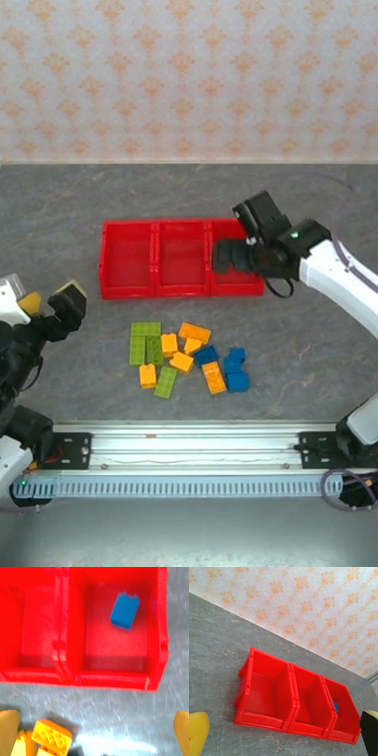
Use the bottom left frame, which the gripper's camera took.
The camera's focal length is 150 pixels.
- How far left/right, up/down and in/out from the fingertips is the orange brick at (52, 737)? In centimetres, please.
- 7.2 cm left, then 14.7 cm down, then 9.9 cm forward
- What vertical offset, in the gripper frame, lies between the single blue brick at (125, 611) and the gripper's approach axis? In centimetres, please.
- 4.0 cm up
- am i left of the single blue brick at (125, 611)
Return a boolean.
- true
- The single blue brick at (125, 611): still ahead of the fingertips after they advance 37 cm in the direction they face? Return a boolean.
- false
